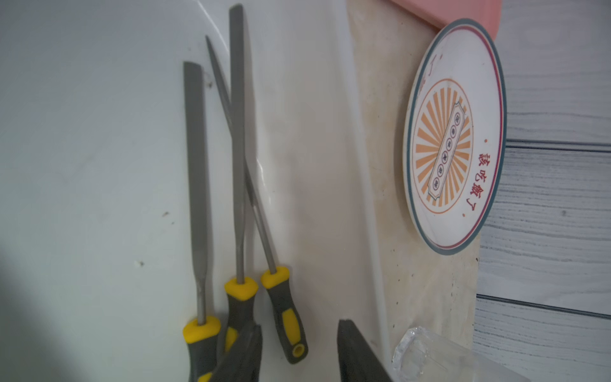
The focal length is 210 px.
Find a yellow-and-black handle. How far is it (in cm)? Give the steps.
Pixel: (289, 327)
Edge pixels: (274, 273), (301, 360)
Apparent span = √((301 - 274)² + (360 - 273)²) = 91 px
Actual span ≈ 5.2 cm
Depth = focal length × actual span / apparent span = 210 × 5.2 / 91 = 12.0 cm
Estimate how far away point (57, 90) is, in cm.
7.5
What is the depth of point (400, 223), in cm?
19.7
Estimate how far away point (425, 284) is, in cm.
23.3
